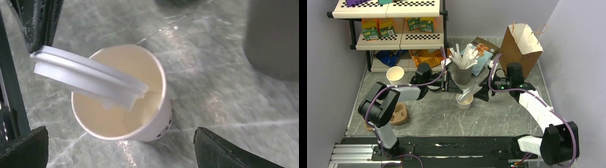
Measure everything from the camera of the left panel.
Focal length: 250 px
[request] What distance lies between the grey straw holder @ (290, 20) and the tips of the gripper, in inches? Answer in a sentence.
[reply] The straight-line distance between the gripper tips and the grey straw holder @ (290, 20) is 6.0 inches.
